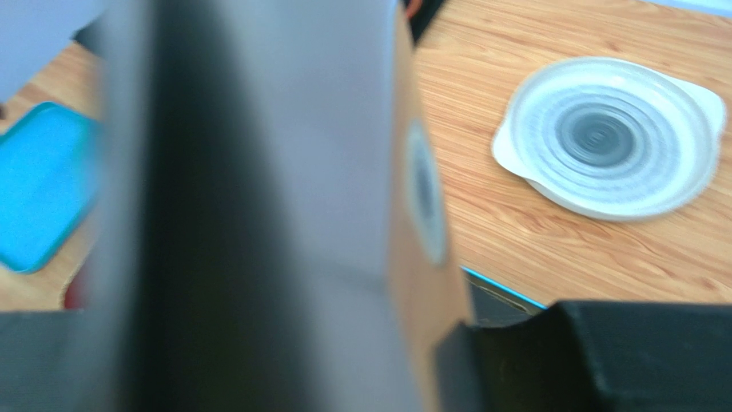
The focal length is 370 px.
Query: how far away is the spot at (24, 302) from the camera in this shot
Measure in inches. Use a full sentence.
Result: The distance between the lens and the spot at (24, 302) is 14.9 in.
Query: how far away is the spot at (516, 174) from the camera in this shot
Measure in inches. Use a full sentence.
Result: The distance between the lens and the spot at (516, 174) is 14.7 in.
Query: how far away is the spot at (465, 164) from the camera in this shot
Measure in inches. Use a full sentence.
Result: The distance between the lens and the spot at (465, 164) is 15.2 in.
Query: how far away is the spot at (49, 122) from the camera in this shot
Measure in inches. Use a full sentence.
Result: The distance between the lens and the spot at (49, 122) is 19.0 in.
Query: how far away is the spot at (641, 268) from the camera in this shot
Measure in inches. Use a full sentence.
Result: The distance between the lens and the spot at (641, 268) is 12.7 in.
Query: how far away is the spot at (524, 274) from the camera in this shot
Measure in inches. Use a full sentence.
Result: The distance between the lens and the spot at (524, 274) is 13.1 in.
